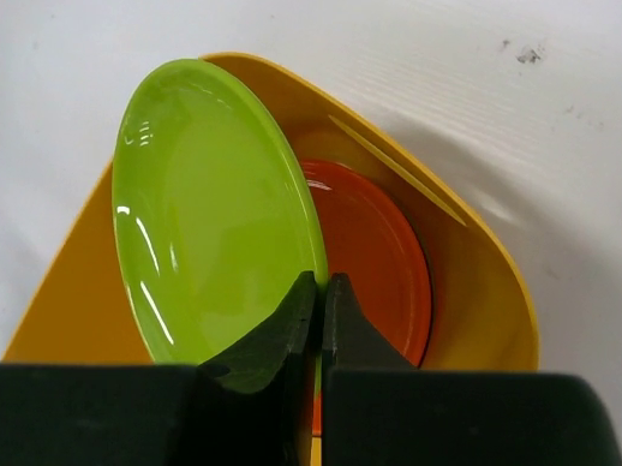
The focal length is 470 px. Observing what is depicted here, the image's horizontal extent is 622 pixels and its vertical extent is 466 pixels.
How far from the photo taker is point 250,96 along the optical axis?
0.507 ft

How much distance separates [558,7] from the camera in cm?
24.4

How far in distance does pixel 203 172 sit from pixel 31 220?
337 millimetres

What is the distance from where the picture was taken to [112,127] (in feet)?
1.330

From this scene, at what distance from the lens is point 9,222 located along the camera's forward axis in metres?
0.473

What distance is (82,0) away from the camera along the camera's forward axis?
0.425m

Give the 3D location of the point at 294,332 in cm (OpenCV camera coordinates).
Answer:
(-0.3, 2.0, 9.5)

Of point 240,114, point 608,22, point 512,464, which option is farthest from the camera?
point 608,22

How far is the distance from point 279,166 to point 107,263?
16.9 centimetres

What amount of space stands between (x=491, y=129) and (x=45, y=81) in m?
0.405

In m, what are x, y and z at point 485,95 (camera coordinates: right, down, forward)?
(0.100, -0.079, 0.262)

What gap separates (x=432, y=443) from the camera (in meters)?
0.030

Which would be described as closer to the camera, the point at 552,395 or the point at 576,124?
the point at 552,395

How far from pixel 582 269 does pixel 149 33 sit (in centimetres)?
36.0

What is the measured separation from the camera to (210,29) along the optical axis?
14.03 inches

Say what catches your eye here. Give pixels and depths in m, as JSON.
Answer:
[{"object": "green plate", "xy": [208, 226], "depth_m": 0.202}]

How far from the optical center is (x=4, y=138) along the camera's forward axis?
1.564 ft

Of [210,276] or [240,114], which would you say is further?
[210,276]
